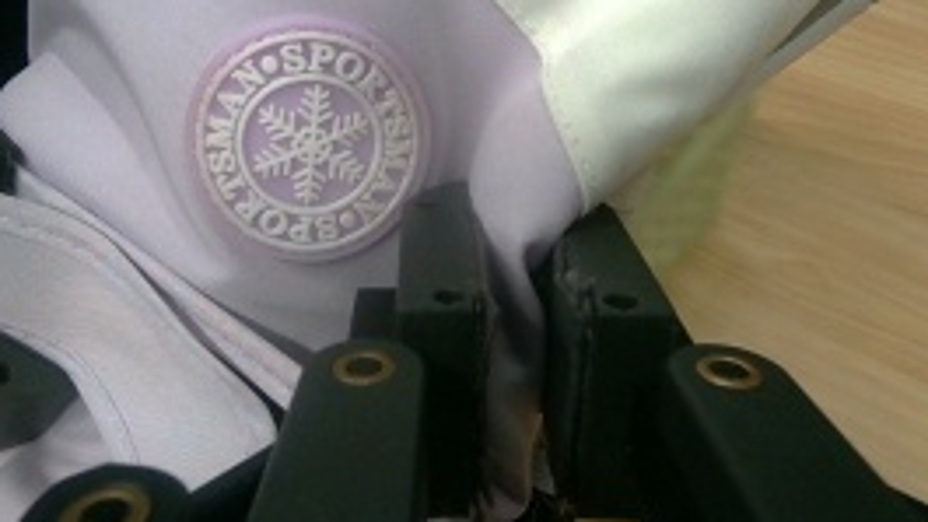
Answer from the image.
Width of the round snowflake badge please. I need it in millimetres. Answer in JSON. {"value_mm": 27}
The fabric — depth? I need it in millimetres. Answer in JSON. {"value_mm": 94}
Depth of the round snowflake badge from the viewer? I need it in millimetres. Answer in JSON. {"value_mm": 90}
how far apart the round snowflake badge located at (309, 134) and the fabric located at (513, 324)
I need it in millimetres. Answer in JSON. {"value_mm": 34}
